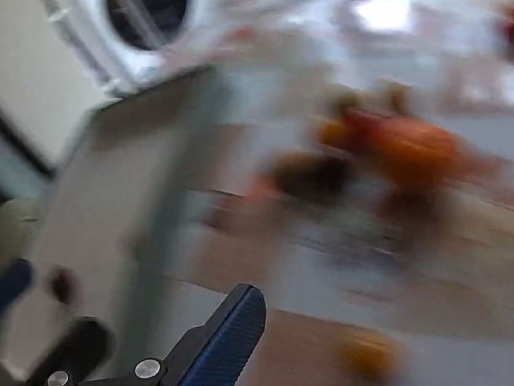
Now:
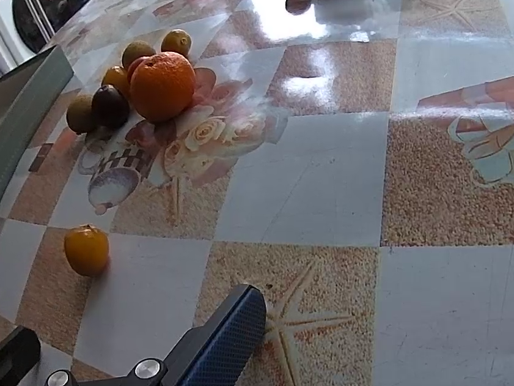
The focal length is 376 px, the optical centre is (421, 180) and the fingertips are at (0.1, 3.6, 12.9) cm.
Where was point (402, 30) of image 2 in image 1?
out of view
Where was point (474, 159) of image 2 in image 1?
out of view
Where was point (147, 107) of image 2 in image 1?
[405, 185]
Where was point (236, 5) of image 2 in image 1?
[440, 46]
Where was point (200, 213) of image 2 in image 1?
[512, 316]
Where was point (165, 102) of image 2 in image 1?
[429, 182]
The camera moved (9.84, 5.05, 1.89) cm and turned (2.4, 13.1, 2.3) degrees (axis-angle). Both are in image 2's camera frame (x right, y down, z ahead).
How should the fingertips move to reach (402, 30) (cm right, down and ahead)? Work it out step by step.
In image 1: out of view, so can't triangulate
Depth by eye ≈ 20.8 cm
Right of the camera ≈ -1.1 cm
Down from the camera ≈ -8.8 cm
From the fingertips = (right, down, depth) - fingertips = (-1.1, -8.8, 20.8) - (0.1, 3.6, 12.9) = (-1.2, -12.4, 7.9) cm
Would the fingertips close on that exact spot? no
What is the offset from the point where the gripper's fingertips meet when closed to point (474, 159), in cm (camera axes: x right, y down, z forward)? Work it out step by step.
In image 1: out of view, so can't triangulate
Depth by eye ≈ 14.9 cm
Right of the camera = (x - centre x) × depth / focal length = (474 - 421) × 14.9 / 376 = 2.1 cm
Down from the camera = (y - centre y) × depth / focal length = (159 - 180) × 14.9 / 376 = -0.8 cm
From the fingertips = (right, down, depth) - fingertips = (2.1, -0.8, 14.9) - (0.1, 3.6, 12.9) = (2.0, -4.4, 2.0) cm
Would the fingertips close on that exact spot? no
